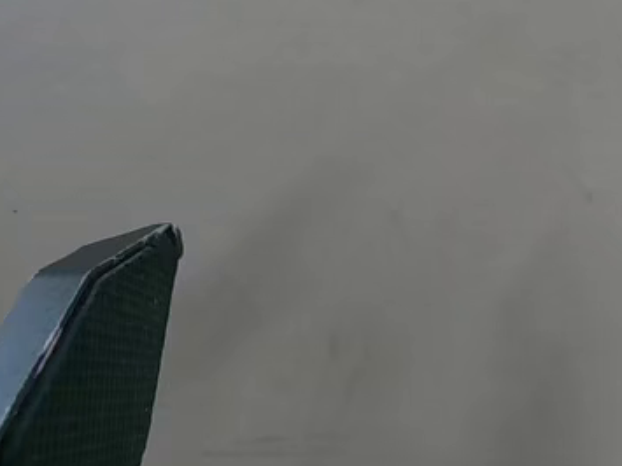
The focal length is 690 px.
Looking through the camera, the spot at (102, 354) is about 8cm away.
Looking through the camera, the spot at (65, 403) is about 7cm away.
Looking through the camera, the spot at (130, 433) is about 9cm away.
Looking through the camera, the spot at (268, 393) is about 15cm away.
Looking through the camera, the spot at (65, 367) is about 7cm away.
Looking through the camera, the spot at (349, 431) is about 14cm away.
